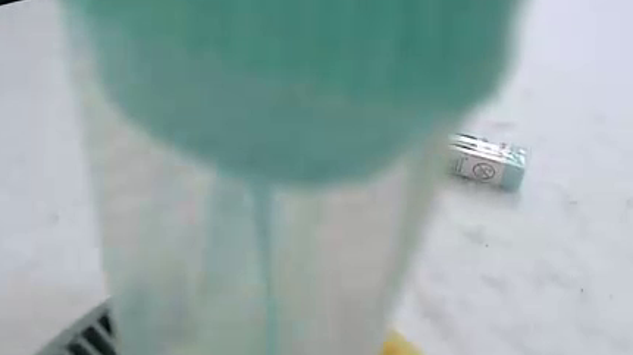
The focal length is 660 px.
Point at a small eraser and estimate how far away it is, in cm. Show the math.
Position in the image: (488, 160)
Opposite edges: (449, 153), (523, 172)
Size in the image = √((523 - 449)² + (172 - 153)²) = 76 px
Actual size ≈ 3.3 cm
Depth = focal length × actual size / size in the image = 660 × 3.3 / 76 = 28.7 cm
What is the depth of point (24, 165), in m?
0.350
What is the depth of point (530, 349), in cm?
24.4
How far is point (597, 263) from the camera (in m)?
0.270
